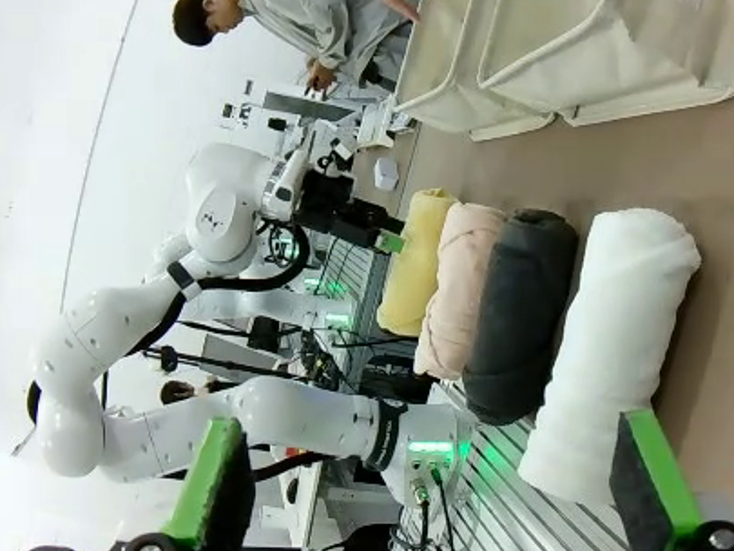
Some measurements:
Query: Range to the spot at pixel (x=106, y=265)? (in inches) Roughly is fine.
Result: 196 in
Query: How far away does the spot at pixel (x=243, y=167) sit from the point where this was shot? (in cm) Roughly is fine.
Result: 94 cm
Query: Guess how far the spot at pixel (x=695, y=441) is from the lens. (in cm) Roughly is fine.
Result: 40 cm
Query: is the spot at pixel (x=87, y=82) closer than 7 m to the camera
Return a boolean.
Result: true
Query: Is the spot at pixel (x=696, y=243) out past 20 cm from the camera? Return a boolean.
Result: true
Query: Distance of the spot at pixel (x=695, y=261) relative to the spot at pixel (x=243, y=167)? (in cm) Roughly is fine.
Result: 68 cm
